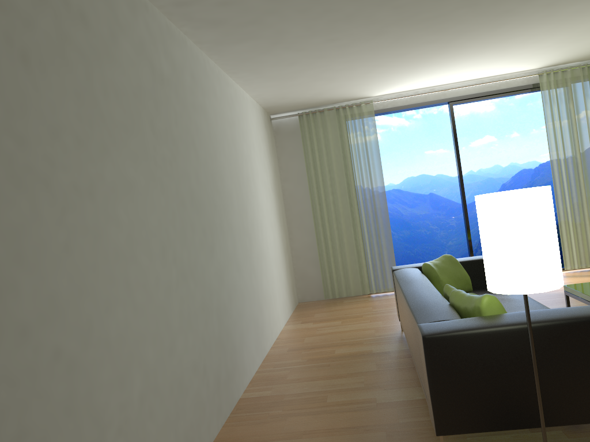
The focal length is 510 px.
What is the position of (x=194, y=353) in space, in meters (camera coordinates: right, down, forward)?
(-0.58, 0.76, 2.93)

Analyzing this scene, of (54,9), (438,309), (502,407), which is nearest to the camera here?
(54,9)

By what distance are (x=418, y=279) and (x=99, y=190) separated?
257 centimetres

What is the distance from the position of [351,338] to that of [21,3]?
12.9ft

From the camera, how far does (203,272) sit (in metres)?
3.28

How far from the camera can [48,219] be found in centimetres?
175

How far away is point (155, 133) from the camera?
9.24 ft

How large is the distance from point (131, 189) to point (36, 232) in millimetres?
771

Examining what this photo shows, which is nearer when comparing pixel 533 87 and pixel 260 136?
pixel 260 136

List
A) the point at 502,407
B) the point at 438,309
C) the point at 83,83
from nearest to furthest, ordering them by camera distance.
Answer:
the point at 83,83 < the point at 502,407 < the point at 438,309

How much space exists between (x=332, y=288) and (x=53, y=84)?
215 inches

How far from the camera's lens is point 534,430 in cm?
262

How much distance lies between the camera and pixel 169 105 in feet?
10.2

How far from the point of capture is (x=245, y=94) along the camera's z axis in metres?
5.47

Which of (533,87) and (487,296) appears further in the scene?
(533,87)

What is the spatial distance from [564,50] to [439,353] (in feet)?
15.8

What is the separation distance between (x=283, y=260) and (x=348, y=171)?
1.53 metres

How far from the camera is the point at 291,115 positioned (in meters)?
6.93

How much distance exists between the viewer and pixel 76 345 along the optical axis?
1.81 metres

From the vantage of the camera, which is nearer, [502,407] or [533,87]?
[502,407]

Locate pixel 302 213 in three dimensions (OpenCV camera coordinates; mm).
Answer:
(108, -108, 7111)

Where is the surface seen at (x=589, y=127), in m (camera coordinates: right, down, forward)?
(3.71, -1.18, 6.45)

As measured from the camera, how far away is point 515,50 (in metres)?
5.43
